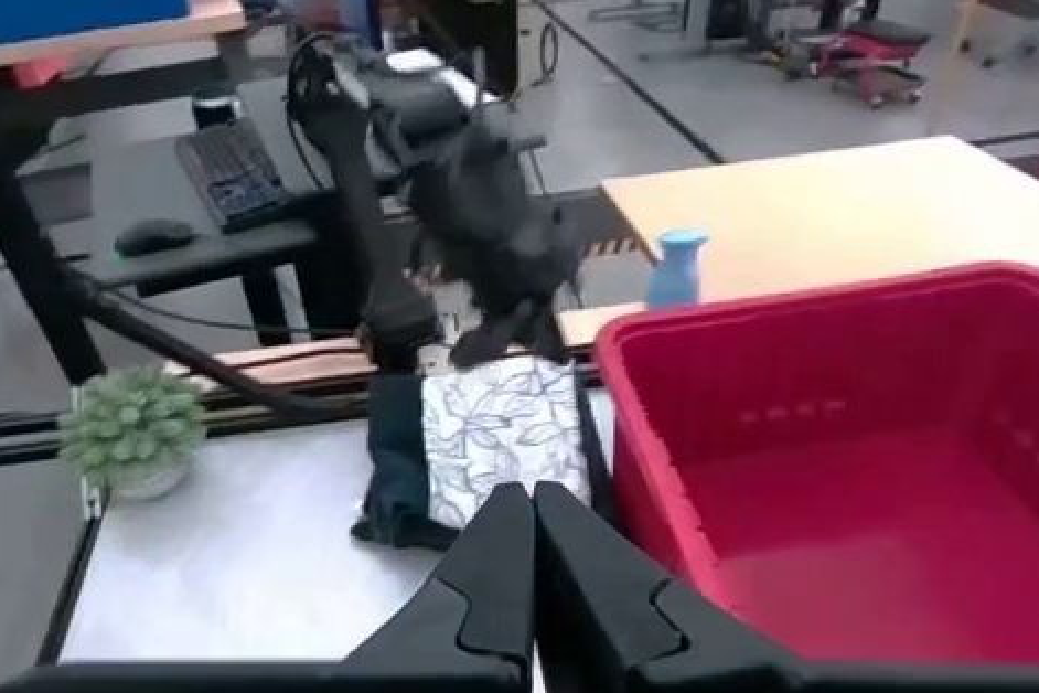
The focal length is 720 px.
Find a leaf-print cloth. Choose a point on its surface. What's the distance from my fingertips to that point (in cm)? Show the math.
Where the fingertips would meet: pixel (531, 517), depth ~ 10.9 cm
Leaf-print cloth: pixel (501, 424), depth ~ 76.3 cm
Forward = object depth - fingertip depth = 76.3 - 10.9 = 65.4 cm
Right of the fingertips ~ 3.2 cm
Down from the fingertips ~ 1.2 cm
Straight-line distance = sqrt(forward**2 + right**2 + down**2) = sqrt(65.4**2 + 3.2**2 + 1.2**2) = 65.5 cm
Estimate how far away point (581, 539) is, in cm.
8.3
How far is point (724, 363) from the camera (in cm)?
70.6
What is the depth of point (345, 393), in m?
0.94
